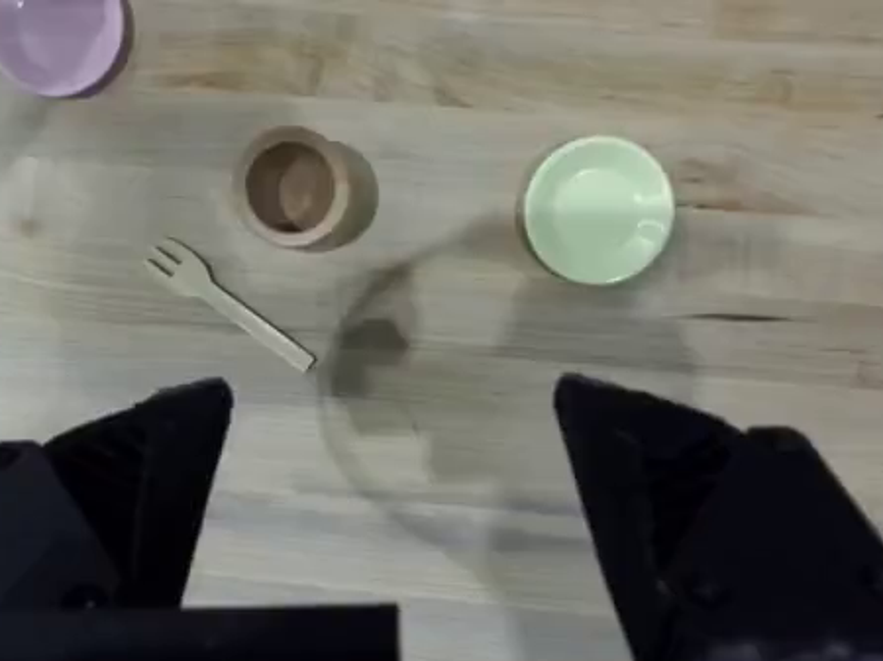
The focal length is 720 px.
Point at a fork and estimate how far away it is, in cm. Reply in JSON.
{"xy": [232, 312], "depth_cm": 41.2}
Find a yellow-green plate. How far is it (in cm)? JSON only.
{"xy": [597, 206], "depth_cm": 39.3}
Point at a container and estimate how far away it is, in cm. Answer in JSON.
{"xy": [297, 187], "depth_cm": 39.4}
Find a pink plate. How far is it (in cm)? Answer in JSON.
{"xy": [55, 40], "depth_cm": 40.0}
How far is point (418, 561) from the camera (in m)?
0.42
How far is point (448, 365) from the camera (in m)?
0.41
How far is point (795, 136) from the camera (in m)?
0.39
